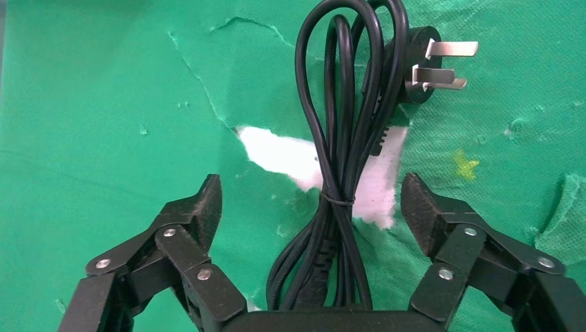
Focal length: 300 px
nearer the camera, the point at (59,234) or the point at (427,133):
the point at (427,133)
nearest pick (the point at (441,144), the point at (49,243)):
the point at (441,144)
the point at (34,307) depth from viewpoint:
35.6 cm
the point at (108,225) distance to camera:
32.3 cm
